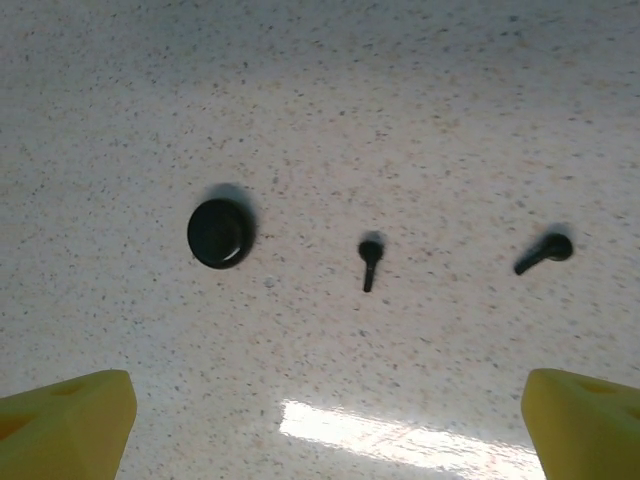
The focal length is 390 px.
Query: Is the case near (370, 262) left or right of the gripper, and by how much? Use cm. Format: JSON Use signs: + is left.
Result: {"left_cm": -2.8}
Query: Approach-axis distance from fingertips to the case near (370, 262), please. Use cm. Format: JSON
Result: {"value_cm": 14.4}
